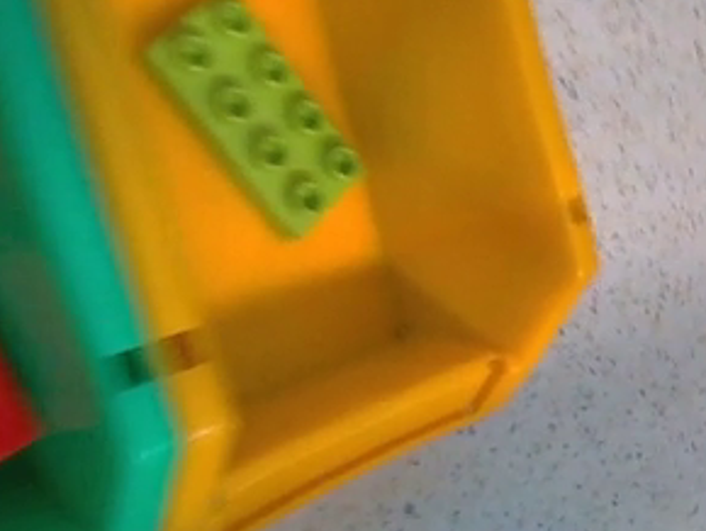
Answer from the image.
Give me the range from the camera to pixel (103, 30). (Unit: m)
0.17 m.
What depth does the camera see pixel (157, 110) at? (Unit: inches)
10 in.
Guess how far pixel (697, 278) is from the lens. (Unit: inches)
15 in.
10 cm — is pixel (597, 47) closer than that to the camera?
No.
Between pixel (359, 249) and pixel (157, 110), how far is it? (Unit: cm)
7 cm.
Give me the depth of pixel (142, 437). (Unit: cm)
17 cm.
